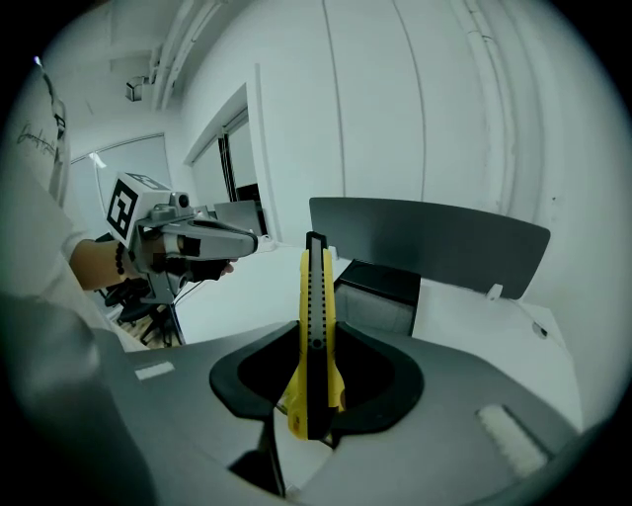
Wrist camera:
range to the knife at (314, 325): 108 mm
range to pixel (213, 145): 1276 mm
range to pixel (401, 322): 259 mm
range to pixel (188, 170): 1875 mm
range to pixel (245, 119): 916 mm
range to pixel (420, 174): 408 mm
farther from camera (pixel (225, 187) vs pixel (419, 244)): Pixel (225, 187)
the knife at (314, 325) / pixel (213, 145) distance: 2069 mm
